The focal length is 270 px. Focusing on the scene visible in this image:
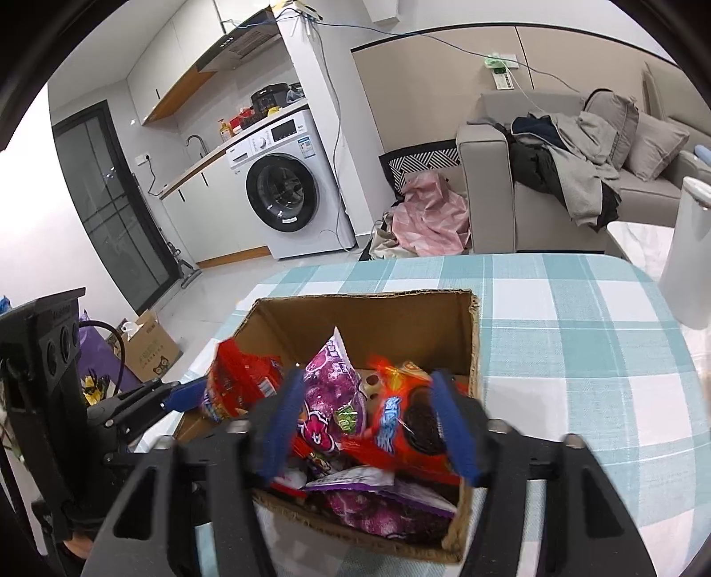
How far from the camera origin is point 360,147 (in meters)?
1.709

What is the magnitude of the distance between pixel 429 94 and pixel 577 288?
232.6 cm

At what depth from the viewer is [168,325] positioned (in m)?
1.952

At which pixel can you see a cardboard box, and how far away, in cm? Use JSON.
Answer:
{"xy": [400, 320], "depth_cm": 22.5}

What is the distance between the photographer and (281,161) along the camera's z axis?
5.091ft

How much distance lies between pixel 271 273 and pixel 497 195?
1.661 metres

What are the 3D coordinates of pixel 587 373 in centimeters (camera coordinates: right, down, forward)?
(22.5, 6.9, 20.7)

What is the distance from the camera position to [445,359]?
0.242 metres

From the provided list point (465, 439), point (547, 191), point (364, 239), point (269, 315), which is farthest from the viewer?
point (364, 239)

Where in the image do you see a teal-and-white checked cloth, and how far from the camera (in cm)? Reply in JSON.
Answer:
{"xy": [578, 311], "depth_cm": 26.9}

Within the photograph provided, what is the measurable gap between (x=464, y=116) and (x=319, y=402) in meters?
2.490

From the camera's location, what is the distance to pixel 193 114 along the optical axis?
2.191 m

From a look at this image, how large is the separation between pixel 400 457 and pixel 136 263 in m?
3.137

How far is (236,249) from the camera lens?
2421 mm

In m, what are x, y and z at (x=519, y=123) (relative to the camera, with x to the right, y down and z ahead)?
(0.912, -1.110, 1.179)

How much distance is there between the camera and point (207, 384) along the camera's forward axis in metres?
0.154

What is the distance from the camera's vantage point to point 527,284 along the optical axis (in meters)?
0.336

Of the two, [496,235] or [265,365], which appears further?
[496,235]

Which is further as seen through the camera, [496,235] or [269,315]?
[496,235]

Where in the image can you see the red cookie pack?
[409,422]
